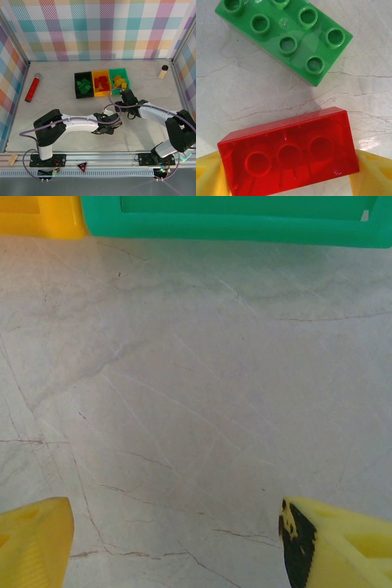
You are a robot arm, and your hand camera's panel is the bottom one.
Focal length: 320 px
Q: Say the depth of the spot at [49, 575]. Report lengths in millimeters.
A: Approximately 75 millimeters.
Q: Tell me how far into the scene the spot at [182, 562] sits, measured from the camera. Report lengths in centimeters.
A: The spot at [182, 562] sits about 13.6 centimeters away.
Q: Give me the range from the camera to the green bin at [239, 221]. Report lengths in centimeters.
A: Estimated at 12.0 centimeters.
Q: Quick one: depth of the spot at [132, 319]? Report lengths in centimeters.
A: It's roughly 15.1 centimeters from the lens.
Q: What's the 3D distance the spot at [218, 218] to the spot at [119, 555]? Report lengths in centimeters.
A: Roughly 14.3 centimeters in a straight line.
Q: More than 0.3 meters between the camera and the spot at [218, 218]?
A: No
